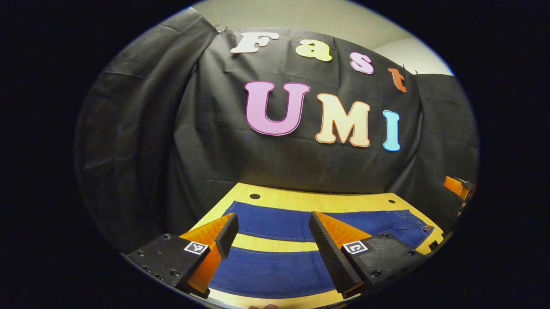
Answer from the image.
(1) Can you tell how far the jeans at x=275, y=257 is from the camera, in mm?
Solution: 231
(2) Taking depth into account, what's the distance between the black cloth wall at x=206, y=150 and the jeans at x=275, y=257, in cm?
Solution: 61.3
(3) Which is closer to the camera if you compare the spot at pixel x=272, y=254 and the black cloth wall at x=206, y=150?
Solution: spot at pixel x=272, y=254
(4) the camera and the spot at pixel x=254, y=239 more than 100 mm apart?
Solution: Yep.
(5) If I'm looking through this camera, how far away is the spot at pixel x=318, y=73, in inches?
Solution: 21.1
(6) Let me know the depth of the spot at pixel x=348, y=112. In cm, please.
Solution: 57.0
